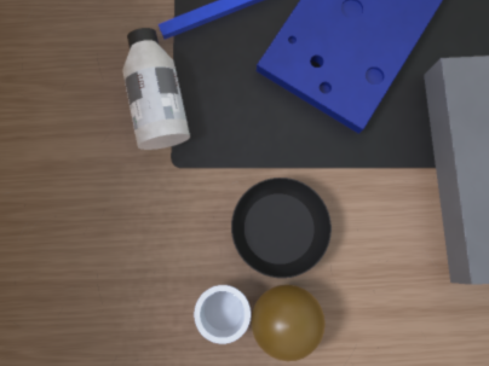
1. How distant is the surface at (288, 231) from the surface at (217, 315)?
11 centimetres.
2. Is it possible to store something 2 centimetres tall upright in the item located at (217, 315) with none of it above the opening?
Yes.
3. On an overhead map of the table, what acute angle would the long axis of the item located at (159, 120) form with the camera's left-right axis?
77°.
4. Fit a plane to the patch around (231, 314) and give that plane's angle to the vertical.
90°.
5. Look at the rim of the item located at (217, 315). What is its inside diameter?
4 centimetres.
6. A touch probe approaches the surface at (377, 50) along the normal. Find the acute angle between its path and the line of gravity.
0°.
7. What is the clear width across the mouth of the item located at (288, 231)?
9 centimetres.
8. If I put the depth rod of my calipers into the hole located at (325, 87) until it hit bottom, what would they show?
1 centimetre.
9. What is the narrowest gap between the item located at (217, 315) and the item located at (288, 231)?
2 centimetres.
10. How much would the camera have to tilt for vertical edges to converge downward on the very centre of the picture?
8°.
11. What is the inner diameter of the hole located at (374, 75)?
2 centimetres.
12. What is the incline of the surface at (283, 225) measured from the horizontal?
0°.
